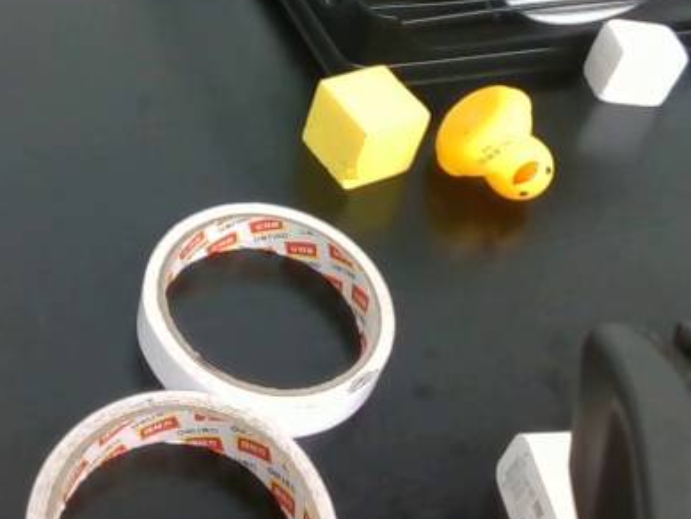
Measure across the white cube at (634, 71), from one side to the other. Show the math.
Real span ≈ 4.1 cm
Edge pixels: (631, 103), (641, 24)
Span in pixels = √((641 - 631)² + (103 - 24)²) = 80 px
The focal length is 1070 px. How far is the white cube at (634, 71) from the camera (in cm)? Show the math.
Distance from the camera = focal length · real span / span in pixels = 1070 · 4.1 / 80 = 54.8 cm
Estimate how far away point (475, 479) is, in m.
0.370
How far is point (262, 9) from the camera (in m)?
0.560
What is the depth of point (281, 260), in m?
0.428
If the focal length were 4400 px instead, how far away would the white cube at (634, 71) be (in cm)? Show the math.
Distance from the camera = focal length · real span / span in pixels = 4400 · 4.1 / 80 = 225.5 cm
